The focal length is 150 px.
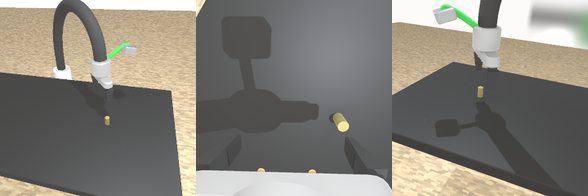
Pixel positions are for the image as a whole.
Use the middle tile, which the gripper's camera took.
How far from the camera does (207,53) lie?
0.224m

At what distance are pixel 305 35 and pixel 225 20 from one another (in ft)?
0.362

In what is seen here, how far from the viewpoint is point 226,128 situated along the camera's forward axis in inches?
10.20

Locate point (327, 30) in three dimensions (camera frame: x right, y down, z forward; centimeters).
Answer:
(4.7, -9.4, 21.1)

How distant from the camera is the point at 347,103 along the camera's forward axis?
24.2 cm

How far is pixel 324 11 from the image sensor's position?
20.4 cm

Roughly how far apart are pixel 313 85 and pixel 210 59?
0.510 feet

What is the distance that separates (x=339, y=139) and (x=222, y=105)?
0.199m

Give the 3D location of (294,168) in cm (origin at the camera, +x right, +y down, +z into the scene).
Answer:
(0.1, 12.8, 28.0)

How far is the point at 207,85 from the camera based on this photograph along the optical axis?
0.781 ft

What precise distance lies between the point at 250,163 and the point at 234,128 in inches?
2.87

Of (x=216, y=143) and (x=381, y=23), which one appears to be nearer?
(x=381, y=23)

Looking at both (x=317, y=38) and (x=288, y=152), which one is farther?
(x=288, y=152)

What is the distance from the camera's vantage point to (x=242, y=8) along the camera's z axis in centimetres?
20.6

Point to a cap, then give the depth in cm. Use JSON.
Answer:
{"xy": [340, 122], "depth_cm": 21.6}

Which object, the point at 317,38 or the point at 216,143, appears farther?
the point at 216,143

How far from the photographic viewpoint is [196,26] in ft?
0.703

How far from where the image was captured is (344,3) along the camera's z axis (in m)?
0.201
